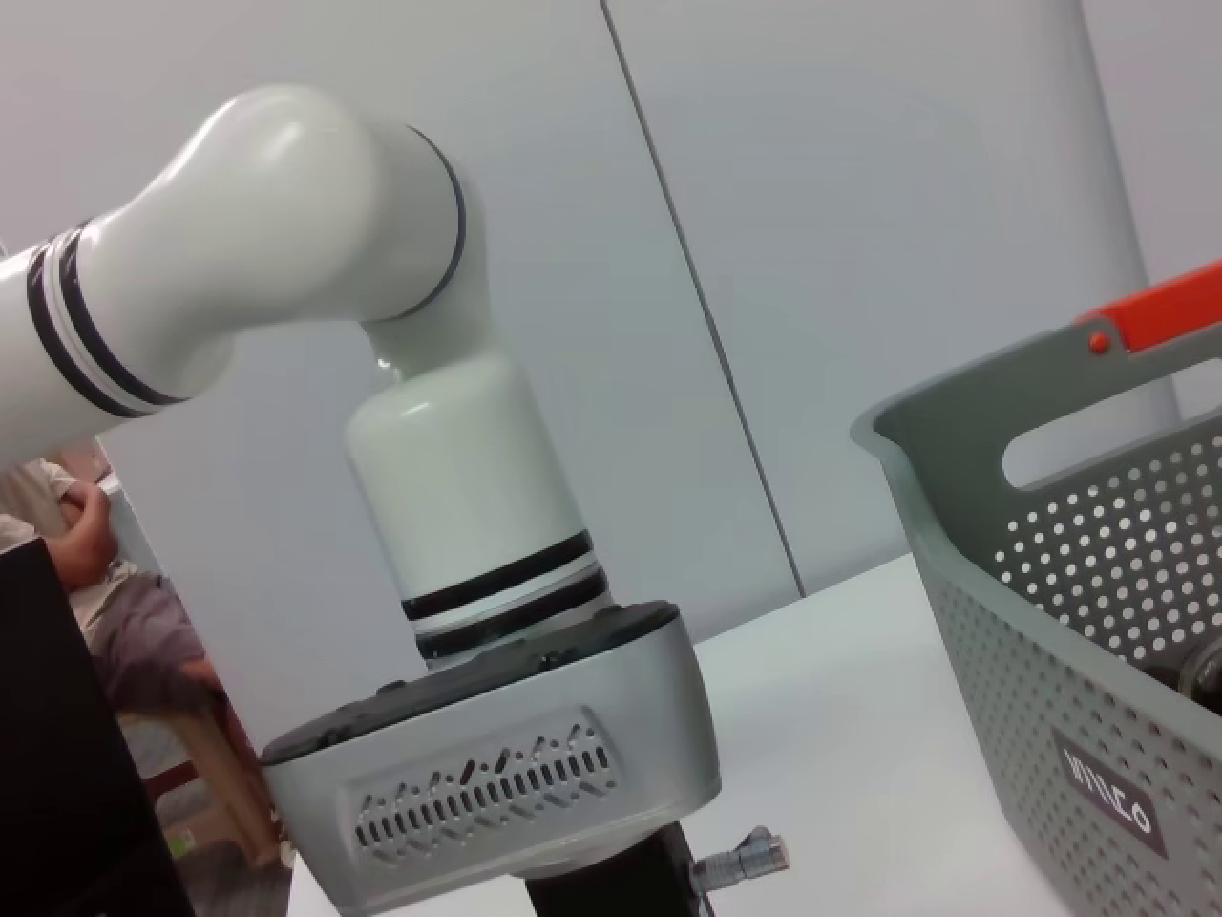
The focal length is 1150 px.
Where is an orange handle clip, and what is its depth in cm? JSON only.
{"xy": [1146, 316], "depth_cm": 51.8}
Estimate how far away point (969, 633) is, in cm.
43.7
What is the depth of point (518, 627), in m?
0.328
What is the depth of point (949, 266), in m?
0.779
